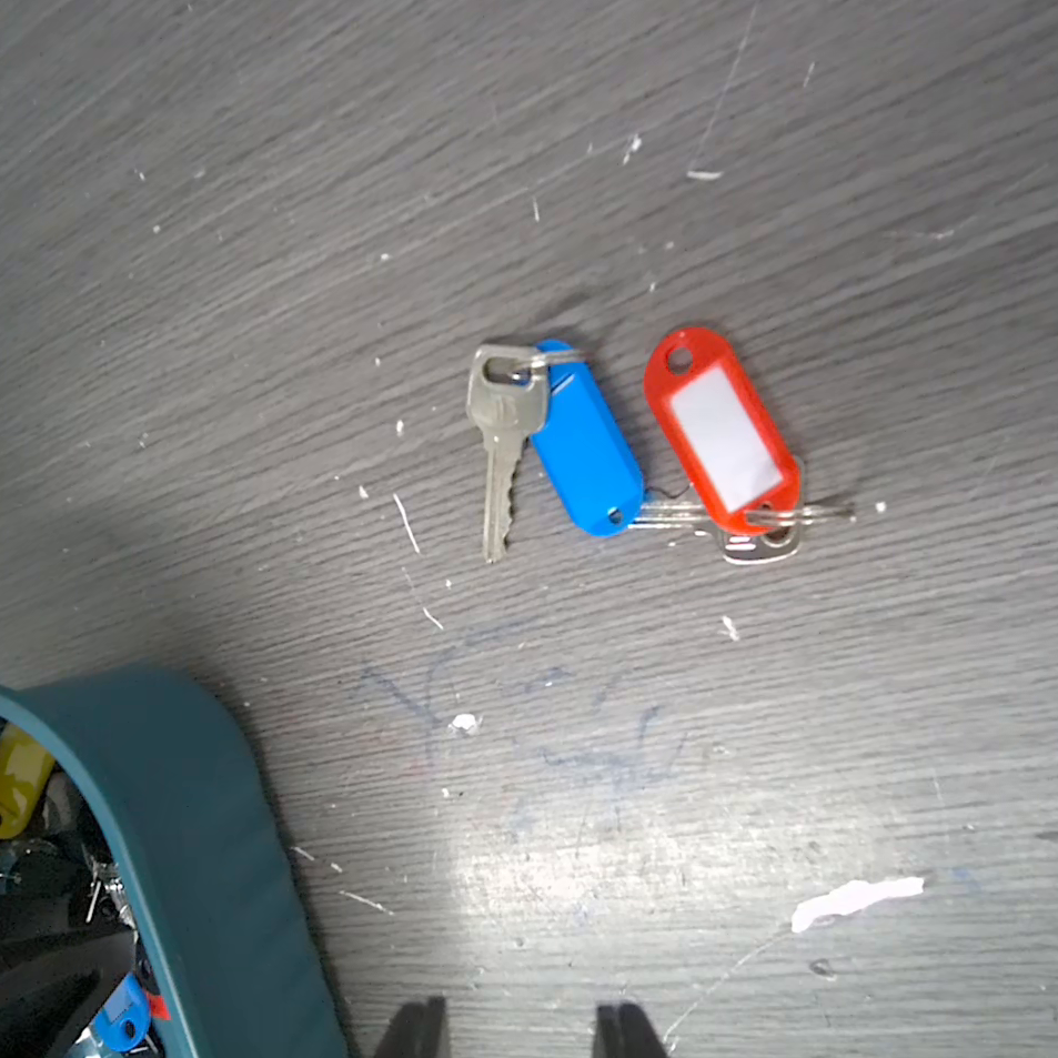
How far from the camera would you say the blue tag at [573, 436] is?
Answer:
18.6 cm
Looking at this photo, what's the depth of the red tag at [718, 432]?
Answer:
17.5 cm
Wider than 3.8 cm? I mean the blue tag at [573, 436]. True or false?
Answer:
false
